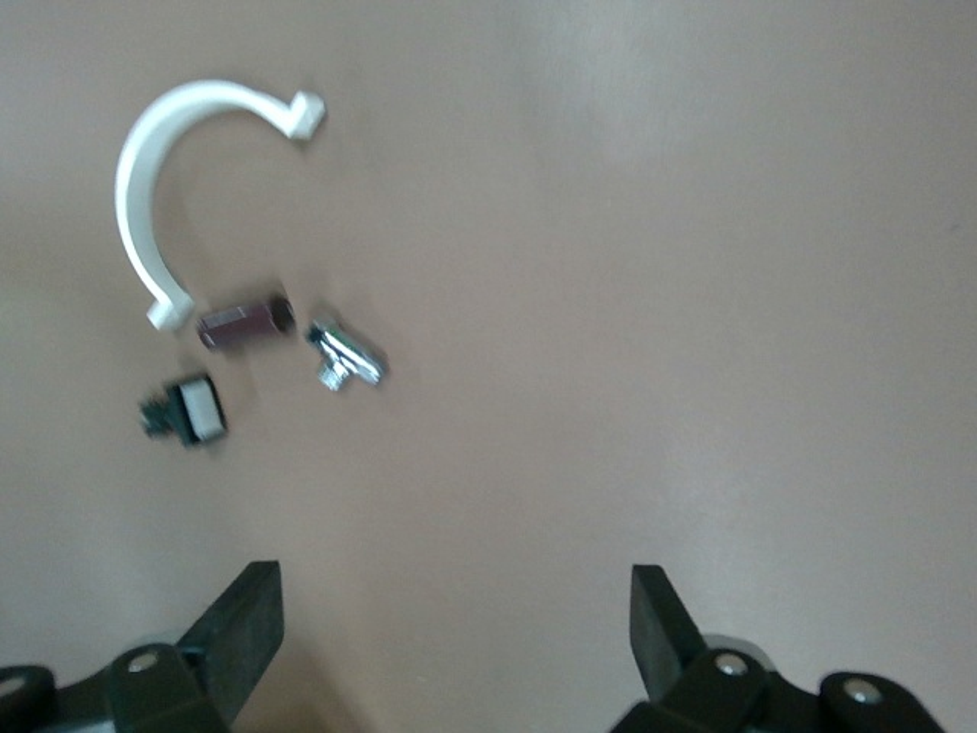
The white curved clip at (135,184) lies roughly 16in from the fingertips.
